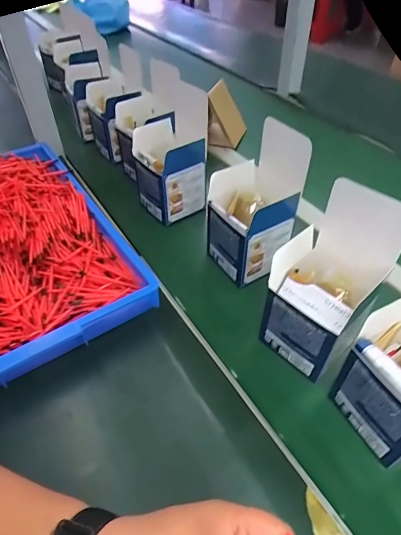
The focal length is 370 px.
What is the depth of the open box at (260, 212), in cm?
46.8
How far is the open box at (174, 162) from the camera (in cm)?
58.1
